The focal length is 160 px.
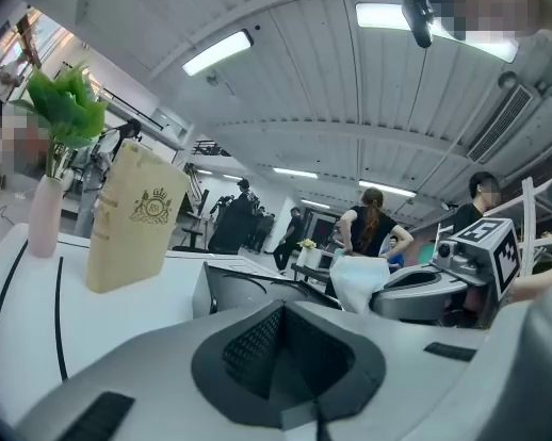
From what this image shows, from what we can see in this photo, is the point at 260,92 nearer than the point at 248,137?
Yes

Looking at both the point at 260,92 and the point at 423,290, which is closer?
the point at 423,290

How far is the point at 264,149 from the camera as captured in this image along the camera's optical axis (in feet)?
13.53

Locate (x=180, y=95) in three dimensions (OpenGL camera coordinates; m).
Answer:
(-2.095, 2.659, -2.663)

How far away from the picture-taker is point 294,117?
2.54m

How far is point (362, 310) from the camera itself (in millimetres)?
141

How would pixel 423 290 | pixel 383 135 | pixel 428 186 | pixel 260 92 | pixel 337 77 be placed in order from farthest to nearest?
pixel 428 186
pixel 260 92
pixel 383 135
pixel 337 77
pixel 423 290

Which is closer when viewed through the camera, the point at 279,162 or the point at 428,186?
the point at 428,186

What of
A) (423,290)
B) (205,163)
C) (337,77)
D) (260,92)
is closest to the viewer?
(423,290)

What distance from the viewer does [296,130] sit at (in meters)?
2.57

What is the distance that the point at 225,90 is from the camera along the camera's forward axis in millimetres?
2306

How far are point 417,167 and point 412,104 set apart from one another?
1.51m

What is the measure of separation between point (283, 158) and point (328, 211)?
6.980 ft

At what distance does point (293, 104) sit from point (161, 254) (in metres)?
2.79

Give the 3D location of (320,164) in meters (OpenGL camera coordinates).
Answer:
(1.127, 1.443, -3.897)

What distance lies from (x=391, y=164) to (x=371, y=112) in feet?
4.49

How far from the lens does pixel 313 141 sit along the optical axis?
118.40 inches

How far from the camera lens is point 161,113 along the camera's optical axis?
249.00 inches

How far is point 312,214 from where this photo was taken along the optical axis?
5096 mm

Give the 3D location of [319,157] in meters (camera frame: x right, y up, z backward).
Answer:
(1.010, 1.505, -3.558)

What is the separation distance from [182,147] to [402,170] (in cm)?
460.0

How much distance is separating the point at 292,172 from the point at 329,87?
7.398 feet

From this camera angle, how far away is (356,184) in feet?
12.90
